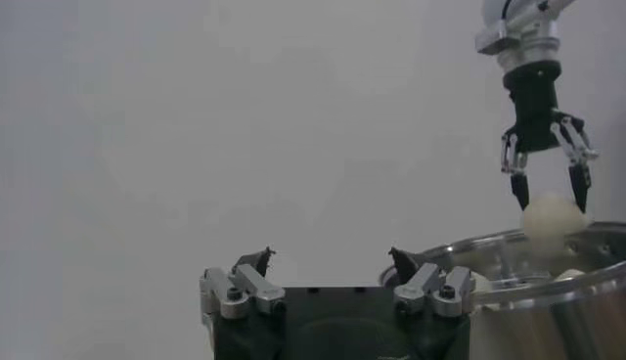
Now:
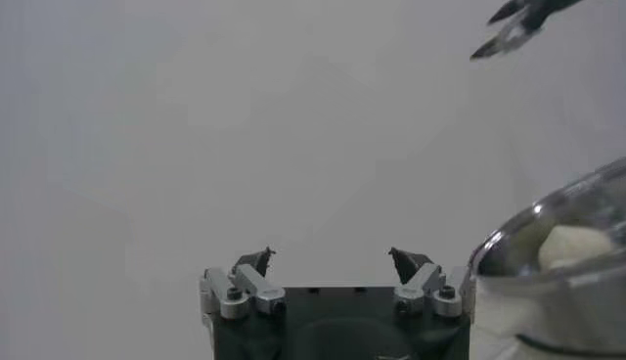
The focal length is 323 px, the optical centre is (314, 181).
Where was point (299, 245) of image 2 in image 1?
[238, 216]
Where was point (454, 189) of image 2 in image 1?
[391, 211]
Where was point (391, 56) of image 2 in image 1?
[378, 75]
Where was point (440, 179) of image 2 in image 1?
[383, 199]
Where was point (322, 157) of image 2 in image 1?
[286, 143]
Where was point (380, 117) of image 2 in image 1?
[350, 126]
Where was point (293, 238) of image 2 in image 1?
[234, 208]
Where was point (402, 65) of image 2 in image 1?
[385, 86]
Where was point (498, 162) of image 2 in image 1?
[435, 201]
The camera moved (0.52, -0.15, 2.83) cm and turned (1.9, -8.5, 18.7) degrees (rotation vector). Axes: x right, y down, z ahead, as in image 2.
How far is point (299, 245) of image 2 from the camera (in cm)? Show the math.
In image 1: (238, 216)
Lens distortion: small
Corrected for the turn = (238, 216) rotated by (-1.9, 8.5, -18.7) degrees = (303, 240)
Parallax in y = 240 - 245 = -5 px, too small to triangulate
Estimated depth ≈ 63.5 cm
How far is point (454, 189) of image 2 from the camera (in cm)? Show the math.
In image 1: (391, 211)
Lens distortion: small
Corrected for the turn = (391, 211) rotated by (-1.9, 8.5, -18.7) degrees = (451, 188)
Parallax in x = 451 - 454 = -3 px, too small to triangulate
Estimated depth ≈ 63.0 cm
